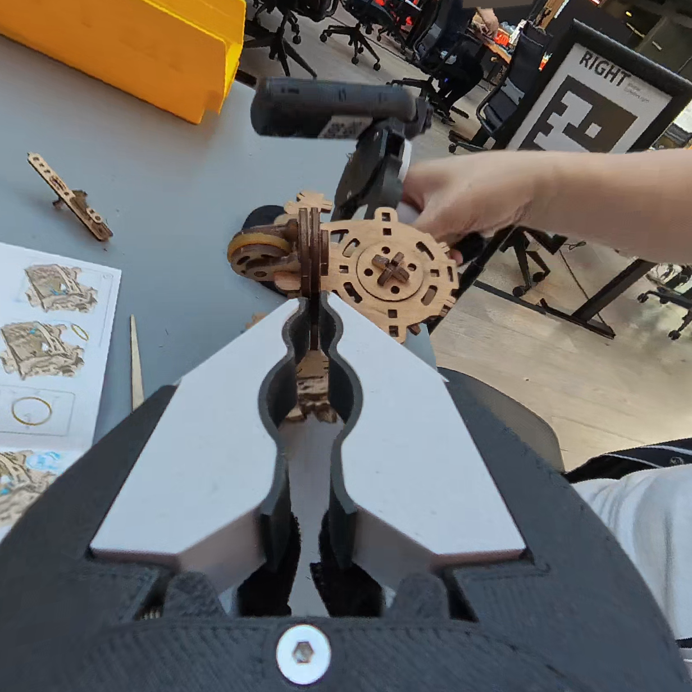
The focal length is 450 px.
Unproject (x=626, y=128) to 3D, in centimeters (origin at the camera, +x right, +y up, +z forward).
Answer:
(45.5, 35.7, 77.1)

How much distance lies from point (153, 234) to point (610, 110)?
788mm

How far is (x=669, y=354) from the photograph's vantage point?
314.6 centimetres

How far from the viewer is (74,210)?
332 millimetres

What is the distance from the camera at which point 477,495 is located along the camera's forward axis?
7.4cm

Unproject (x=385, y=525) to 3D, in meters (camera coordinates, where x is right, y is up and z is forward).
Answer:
(0.005, -0.027, 0.069)

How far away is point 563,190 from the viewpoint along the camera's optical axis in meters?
0.320

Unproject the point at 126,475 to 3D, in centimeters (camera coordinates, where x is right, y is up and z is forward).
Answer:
(-3.7, -2.2, 7.4)

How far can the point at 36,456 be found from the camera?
217mm

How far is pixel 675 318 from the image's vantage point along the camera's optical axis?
3.768 meters

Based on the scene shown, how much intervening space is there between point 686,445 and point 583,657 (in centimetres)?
58.7

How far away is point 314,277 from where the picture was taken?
0.459 ft

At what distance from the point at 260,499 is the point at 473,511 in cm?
3.3

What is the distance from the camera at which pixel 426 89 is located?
434.8cm

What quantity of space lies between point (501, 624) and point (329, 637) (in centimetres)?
2.2

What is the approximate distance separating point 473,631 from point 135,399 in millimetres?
258

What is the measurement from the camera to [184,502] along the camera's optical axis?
7.0cm

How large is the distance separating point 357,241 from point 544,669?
0.447 ft
